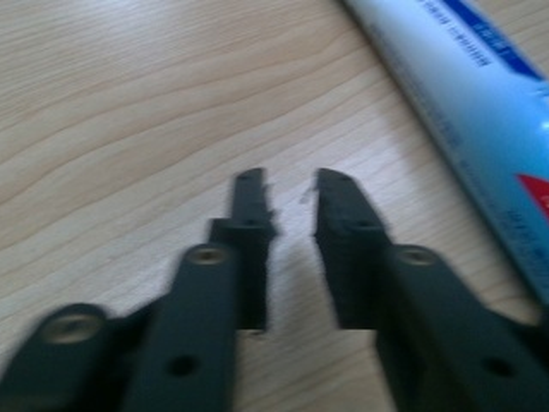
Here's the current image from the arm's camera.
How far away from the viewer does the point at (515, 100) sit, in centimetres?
11.9 cm, roughly.
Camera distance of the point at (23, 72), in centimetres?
That's 14.3 cm.
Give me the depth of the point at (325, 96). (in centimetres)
Estimated at 15.3 cm.
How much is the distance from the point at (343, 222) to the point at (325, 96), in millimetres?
Approximately 86 mm.
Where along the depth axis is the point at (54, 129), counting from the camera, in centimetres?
13.4 cm or so.
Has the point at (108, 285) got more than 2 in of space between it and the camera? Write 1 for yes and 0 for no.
1
